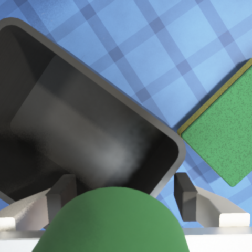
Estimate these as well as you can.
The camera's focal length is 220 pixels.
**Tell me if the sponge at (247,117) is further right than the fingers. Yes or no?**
yes

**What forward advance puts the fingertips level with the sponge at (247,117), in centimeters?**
3.7 cm

